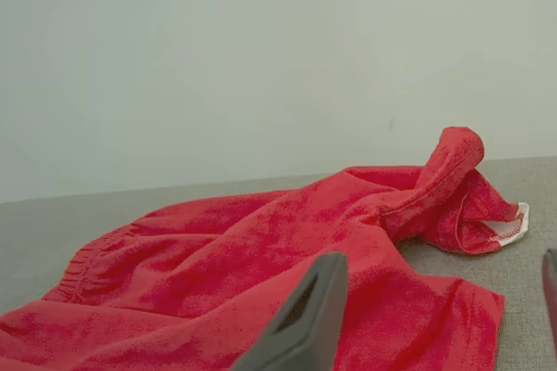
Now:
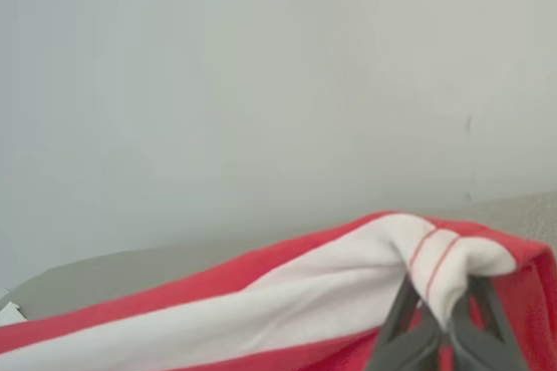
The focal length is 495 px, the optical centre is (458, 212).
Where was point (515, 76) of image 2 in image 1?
[467, 72]
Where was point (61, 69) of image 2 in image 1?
[73, 25]
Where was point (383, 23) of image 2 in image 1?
[372, 19]
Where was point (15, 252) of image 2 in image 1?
out of view
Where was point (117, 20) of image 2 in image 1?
out of view
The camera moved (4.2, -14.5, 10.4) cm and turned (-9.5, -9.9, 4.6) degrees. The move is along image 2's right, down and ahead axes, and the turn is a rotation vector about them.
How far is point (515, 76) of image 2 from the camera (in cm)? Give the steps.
Match in image 1: (467, 72)
Lens distortion: small
Corrected for the turn = (467, 72) rotated by (9.5, 9.9, -4.6) degrees = (541, -29)
Disparity in y = -29 - 76 = -105 px
Pixels from centre = -29 - 212 = -241 px
Depth = (focal length * move down - pixels from centre * move ahead) / disparity = (495 * (-14.5) - (-241) * 10.4) / (-105) = (-7177.5 - (-2506.4)) / (-105) = -4671.1 / (-105) = 44.5 cm
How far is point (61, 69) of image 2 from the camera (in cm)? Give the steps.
Match in image 1: (73, 25)
Lens distortion: too large to triangulate
Estimated depth: about 53.5 cm
